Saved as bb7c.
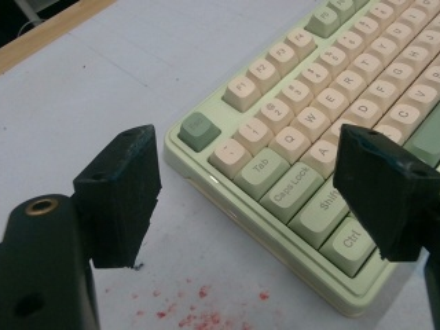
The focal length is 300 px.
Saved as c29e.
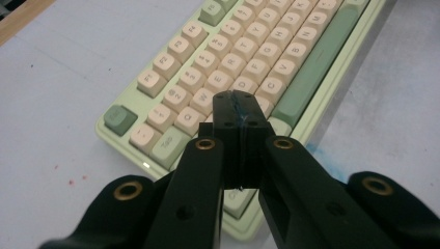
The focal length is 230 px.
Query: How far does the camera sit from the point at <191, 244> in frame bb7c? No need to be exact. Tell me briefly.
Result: About 18 cm.
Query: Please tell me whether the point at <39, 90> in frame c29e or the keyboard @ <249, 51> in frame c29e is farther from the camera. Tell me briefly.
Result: That would be the point at <39, 90> in frame c29e.
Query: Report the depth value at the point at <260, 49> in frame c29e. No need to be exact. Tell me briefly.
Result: It's 18 cm away.
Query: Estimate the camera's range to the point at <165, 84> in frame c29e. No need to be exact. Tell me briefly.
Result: The camera is 18 cm from the point at <165, 84> in frame c29e.
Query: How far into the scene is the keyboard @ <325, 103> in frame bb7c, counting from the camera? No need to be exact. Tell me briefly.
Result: Looks like 17 cm.
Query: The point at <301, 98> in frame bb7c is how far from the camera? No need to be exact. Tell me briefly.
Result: 17 cm.
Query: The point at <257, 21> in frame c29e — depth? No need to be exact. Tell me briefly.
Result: 19 cm, roughly.
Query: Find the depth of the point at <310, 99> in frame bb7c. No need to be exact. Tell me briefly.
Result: 18 cm or so.
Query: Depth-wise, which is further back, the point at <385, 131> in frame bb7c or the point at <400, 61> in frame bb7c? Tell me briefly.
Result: The point at <400, 61> in frame bb7c is the more distant one.
